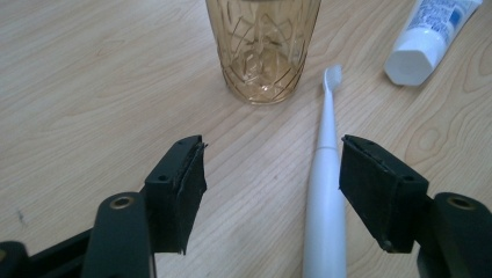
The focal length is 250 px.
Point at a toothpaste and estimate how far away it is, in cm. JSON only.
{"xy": [438, 17], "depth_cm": 21.4}
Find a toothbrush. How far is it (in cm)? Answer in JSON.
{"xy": [325, 261], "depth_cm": 14.7}
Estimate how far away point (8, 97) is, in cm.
23.7
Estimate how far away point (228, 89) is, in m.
0.232
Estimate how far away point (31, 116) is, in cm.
22.6
